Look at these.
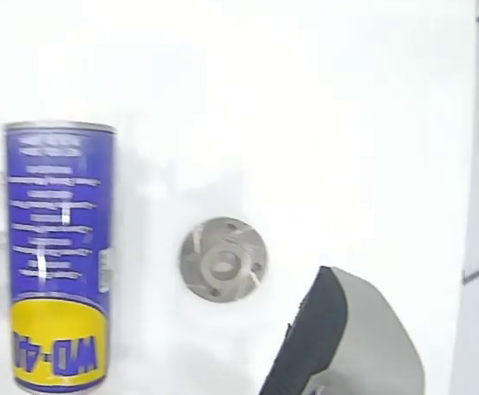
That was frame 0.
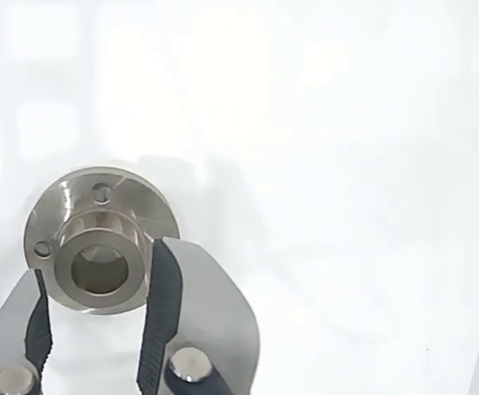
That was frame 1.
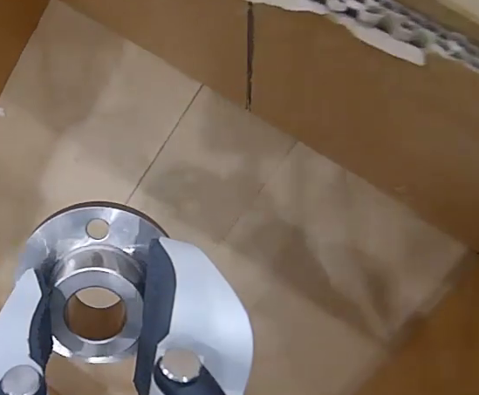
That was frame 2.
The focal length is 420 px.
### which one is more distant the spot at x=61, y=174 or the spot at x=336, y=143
The spot at x=61, y=174 is farther.

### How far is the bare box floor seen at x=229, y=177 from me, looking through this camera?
Estimated at 26.0 cm.

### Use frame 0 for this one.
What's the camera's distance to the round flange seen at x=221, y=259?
The round flange seen at x=221, y=259 sits about 27.2 cm away.

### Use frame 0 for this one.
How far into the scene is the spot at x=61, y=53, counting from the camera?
Approximately 26.7 cm.

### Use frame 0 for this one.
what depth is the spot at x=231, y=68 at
Looks like 28.0 cm.

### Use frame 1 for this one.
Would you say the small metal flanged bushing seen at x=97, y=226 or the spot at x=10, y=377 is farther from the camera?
Probably the small metal flanged bushing seen at x=97, y=226.

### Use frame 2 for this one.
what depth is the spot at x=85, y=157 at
Somewhere near 26.5 cm.

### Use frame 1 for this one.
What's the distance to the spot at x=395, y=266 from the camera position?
Somewhere near 18.2 cm.

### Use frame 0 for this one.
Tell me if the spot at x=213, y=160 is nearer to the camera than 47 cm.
yes

